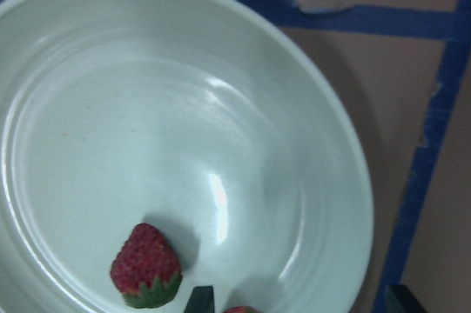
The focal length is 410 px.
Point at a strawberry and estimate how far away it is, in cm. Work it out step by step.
Position in the image: (146, 274)
Edges: (127, 240), (166, 302)
Size in pixels = sqrt((166 - 127)^2 + (302 - 240)^2) = 73 px
True size ≈ 3.4 cm
Distance from the camera = focal length * true size / size in pixels = 410 * 3.4 / 73 = 19.1 cm
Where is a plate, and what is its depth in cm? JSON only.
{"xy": [175, 115], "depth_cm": 17.3}
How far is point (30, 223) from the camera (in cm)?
20.5
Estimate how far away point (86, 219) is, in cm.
20.2
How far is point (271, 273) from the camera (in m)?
0.197
